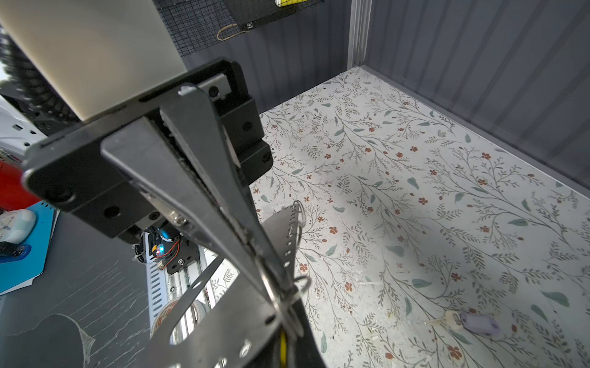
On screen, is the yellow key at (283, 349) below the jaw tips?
Yes.
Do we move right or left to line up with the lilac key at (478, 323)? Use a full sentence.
To grasp the lilac key at (478, 323), the jaws have to slide right.
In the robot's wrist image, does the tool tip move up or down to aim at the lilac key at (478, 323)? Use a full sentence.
In the wrist camera frame, the gripper points at the lilac key at (478, 323) by going down.
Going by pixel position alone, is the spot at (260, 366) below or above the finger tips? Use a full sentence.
The spot at (260, 366) appears below the finger tips in the camera image.
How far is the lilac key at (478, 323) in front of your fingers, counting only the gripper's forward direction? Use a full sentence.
Along the tool axis, the lilac key at (478, 323) sits beyond the tool tip by 13.0 cm.
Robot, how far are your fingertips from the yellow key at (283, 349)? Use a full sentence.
The Euclidean distance from the gripper fingertips to the yellow key at (283, 349) is 3.7 cm.
